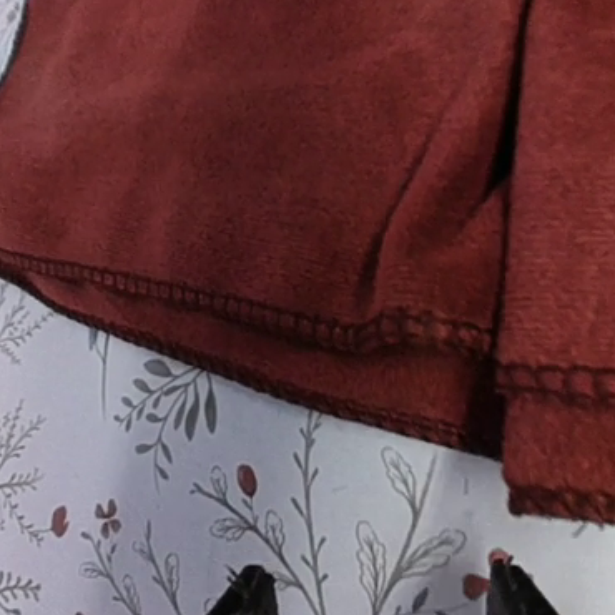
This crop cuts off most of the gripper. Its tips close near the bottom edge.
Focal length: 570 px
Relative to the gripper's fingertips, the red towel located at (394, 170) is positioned zero centimetres to the right, six centimetres up and six centimetres forward.
